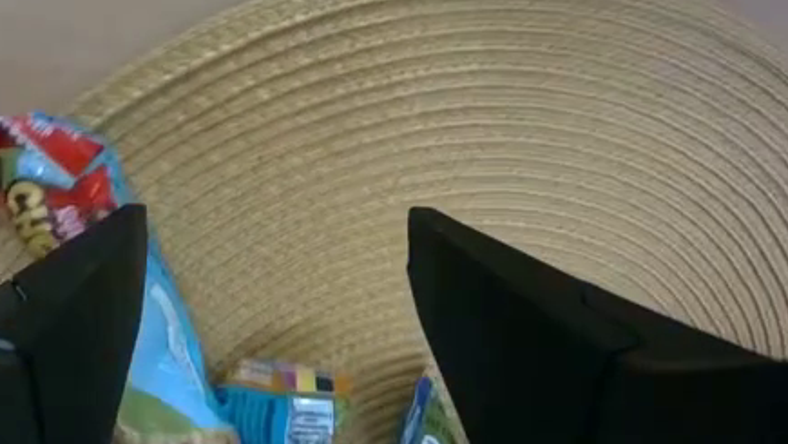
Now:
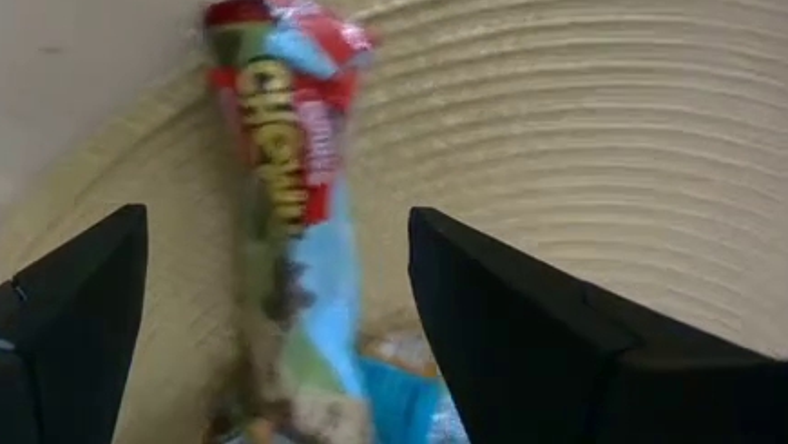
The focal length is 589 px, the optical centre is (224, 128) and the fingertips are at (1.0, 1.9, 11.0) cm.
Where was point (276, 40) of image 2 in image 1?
[25, 162]
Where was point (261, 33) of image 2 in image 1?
[14, 158]
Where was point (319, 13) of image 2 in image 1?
[53, 132]
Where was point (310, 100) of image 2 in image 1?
[64, 207]
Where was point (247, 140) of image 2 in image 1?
[34, 244]
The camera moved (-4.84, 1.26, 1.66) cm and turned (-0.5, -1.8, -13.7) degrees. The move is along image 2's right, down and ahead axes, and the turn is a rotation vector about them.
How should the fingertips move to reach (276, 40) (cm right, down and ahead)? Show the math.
Match in image 1: (25, 162)
Lens distortion: small
Without the rotation = (25, 162) rotated by (0.5, 1.8, 13.7) degrees = (44, 111)
Disparity in x = 44 - 276 = -232 px
Pixels from centre = 44 - 224 = -180 px
Depth = (focal length × move right - pixels from centre × move ahead) / disparity = (589 × (-4.84) - (-180) × 1.66) / (-232) = (-2850.76 - (-298.8)) / (-232) = -2551.96 / (-232) = 11.0 cm
Right of the camera = (x - centre x) × depth / focal length = (276 - 224) × 11.0 / 589 = 1.0 cm
Down from the camera = (y - centre y) × depth / focal length = (40 - 128) × 11.0 / 589 = -1.6 cm
From the fingertips = (right, down, depth) - fingertips = (1.0, -1.6, 11.0) - (1.0, 1.9, 11.0) = (0.0, -3.5, 0.0) cm
Is that point where the fingertips would close? no
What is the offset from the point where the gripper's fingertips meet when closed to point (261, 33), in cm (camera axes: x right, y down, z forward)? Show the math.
Match in image 1: (14, 158)
Lens distortion: small
Without the rotation = (14, 158) rotated by (0.5, 1.8, 13.7) degrees = (34, 105)
Disparity in x = 34 - 261 = -227 px
Pixels from centre = 34 - 224 = -190 px
Depth = (focal length × move right - pixels from centre × move ahead) / disparity = (589 × (-4.84) - (-190) × 1.66) / (-227) = (-2850.76 - (-315.4)) / (-227) = -2535.36 / (-227) = 11.2 cm
Right of the camera = (x - centre x) × depth / focal length = (261 - 224) × 11.2 / 589 = 0.7 cm
Down from the camera = (y - centre y) × depth / focal length = (33 - 128) × 11.2 / 589 = -1.8 cm
From the fingertips = (right, down, depth) - fingertips = (0.7, -1.8, 11.2) - (1.0, 1.9, 11.0) = (-0.3, -3.7, 0.2) cm
Is that point where the fingertips would close? no
